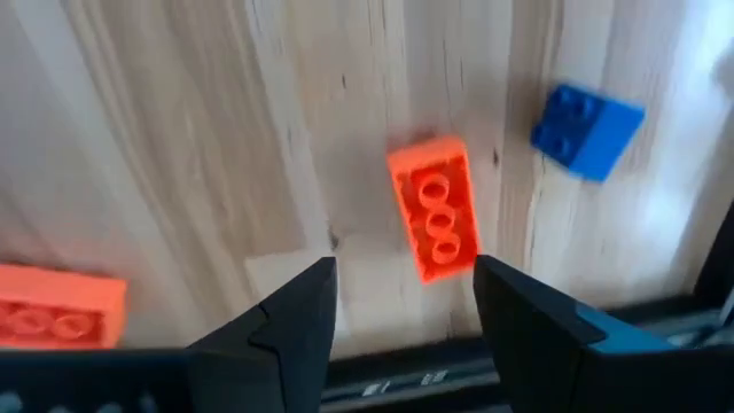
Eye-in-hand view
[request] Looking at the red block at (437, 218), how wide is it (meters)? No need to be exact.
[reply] It's about 0.03 m across.
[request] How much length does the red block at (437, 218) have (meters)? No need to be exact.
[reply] I make the red block at (437, 218) about 0.07 m.
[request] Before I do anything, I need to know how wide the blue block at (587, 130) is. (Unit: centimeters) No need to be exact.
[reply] Just about 4 cm.
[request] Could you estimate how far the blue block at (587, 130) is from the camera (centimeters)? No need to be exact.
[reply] That's 15 cm.
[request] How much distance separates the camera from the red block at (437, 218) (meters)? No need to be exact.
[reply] It's about 0.17 m away.
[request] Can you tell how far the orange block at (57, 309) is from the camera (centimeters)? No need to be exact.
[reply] Around 17 cm.
